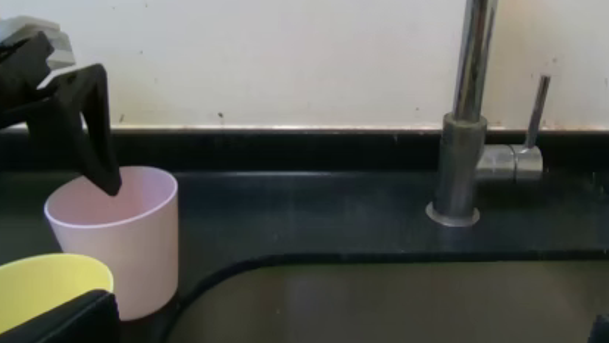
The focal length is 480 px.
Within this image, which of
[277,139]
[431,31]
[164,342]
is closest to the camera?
[164,342]

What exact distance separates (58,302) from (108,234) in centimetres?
4.3

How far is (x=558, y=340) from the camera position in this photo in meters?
0.320

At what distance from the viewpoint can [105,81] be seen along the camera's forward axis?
0.310m

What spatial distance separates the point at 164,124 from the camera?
50.1 cm

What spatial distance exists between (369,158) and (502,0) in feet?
0.649

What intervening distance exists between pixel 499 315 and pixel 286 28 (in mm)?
309

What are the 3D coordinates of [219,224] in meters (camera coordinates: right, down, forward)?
(-0.072, 0.046, 0.428)

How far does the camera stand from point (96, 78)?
0.299 m

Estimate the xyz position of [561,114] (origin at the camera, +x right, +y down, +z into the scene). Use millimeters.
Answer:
(269, -60, 479)

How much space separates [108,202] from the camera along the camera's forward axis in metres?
0.343

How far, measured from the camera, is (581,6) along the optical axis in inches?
16.97

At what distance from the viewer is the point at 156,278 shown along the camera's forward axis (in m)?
0.325

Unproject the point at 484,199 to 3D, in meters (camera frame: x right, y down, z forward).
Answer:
(0.175, 0.027, 0.453)

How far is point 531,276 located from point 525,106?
0.187 m

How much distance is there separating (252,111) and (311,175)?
8.8 cm

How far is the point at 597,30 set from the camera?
44.0cm

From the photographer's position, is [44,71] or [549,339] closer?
[44,71]

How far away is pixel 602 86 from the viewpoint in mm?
463

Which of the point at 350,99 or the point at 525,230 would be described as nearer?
the point at 525,230

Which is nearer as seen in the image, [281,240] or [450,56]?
[281,240]

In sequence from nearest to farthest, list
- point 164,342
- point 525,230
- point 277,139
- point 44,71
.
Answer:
point 44,71 → point 164,342 → point 525,230 → point 277,139

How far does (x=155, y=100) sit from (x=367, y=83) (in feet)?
0.690
